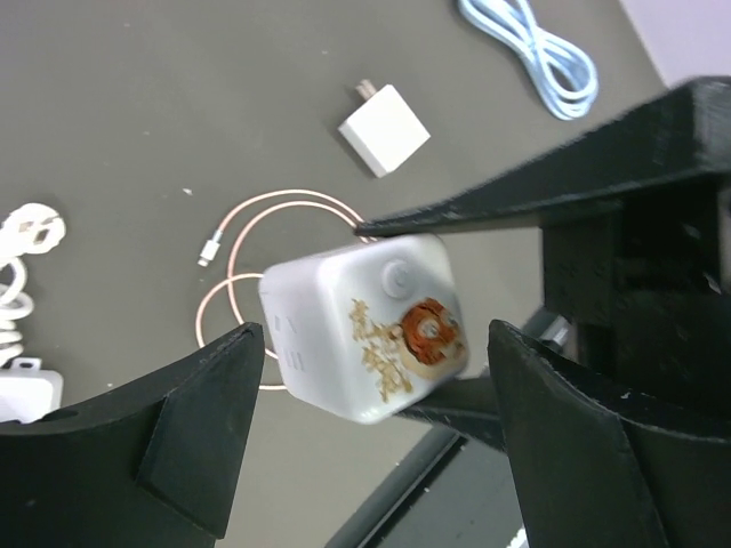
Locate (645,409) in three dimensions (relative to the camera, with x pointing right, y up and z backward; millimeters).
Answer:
(47, -23, -75)

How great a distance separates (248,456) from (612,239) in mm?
325

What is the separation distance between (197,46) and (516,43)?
0.296m

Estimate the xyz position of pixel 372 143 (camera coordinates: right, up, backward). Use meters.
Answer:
(0.001, 0.110, -0.372)

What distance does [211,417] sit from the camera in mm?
104

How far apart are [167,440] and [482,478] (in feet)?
1.391

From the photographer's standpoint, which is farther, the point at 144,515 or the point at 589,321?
the point at 589,321

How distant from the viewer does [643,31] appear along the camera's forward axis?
528 millimetres

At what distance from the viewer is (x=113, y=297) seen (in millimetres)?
327

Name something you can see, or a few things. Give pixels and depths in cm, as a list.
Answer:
- tiger-print plug cube (366, 330): 14.2 cm

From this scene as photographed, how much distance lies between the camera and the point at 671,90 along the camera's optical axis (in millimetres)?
100

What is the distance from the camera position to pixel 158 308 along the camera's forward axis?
1.111 ft

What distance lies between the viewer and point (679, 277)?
13.3 centimetres

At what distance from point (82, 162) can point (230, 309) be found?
0.150m

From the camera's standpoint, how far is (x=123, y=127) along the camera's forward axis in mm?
330

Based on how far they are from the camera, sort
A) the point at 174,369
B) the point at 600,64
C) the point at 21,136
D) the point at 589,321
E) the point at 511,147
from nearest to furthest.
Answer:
the point at 174,369 → the point at 589,321 → the point at 21,136 → the point at 511,147 → the point at 600,64

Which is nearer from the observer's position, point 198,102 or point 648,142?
point 648,142

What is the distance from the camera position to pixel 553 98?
45.9 centimetres
